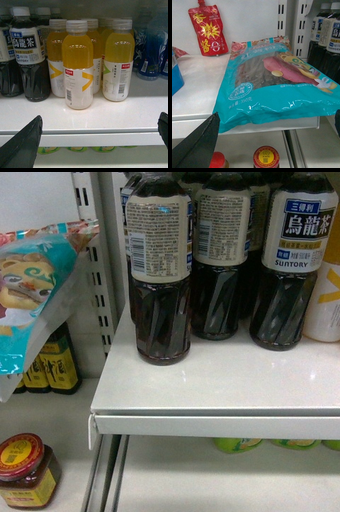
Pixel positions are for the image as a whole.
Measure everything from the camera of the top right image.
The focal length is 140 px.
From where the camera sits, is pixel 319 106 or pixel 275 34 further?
pixel 275 34

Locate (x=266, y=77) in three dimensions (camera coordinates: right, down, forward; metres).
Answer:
(0.018, -0.011, 0.245)

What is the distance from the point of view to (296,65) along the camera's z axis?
28.1 centimetres

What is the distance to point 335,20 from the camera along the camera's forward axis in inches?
12.86

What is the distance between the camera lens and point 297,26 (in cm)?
49.6

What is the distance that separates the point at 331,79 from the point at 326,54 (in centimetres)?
15.5

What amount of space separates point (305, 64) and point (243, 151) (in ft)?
1.235

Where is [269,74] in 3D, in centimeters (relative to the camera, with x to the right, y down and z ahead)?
(2.4, -1.6, 24.9)

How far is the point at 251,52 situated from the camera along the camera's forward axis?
0.382m

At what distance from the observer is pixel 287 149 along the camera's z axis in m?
0.502

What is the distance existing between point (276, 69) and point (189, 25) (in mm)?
369

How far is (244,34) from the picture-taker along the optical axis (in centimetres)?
49.3

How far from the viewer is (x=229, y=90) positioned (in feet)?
0.831

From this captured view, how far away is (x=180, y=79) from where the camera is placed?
31.3 cm

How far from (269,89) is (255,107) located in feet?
0.129

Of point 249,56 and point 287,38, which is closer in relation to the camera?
point 249,56

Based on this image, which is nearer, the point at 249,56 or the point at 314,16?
the point at 249,56

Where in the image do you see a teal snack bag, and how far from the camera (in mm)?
(278, 84), 222 mm
